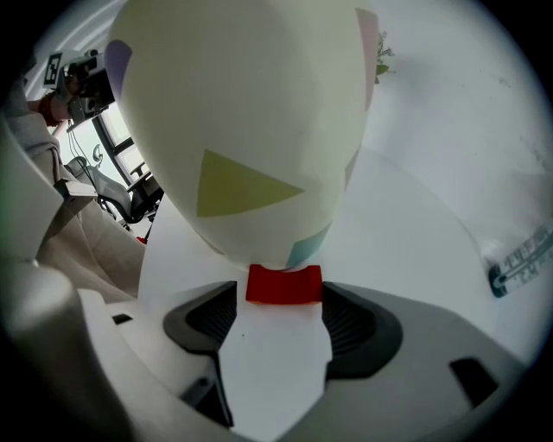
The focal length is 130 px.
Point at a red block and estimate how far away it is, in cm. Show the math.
Position in the image: (283, 285)
Opposite edges: (284, 271), (284, 305)
Span in pixels = 305 - 271 = 34 px
Actual span ≈ 2.9 cm
Distance = focal length · actual span / span in pixels = 130 · 2.9 / 34 = 11.1 cm
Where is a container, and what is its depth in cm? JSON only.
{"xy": [251, 129], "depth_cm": 3.5}
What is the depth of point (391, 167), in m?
0.268
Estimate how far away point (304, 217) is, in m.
0.073
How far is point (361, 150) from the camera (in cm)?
33.2
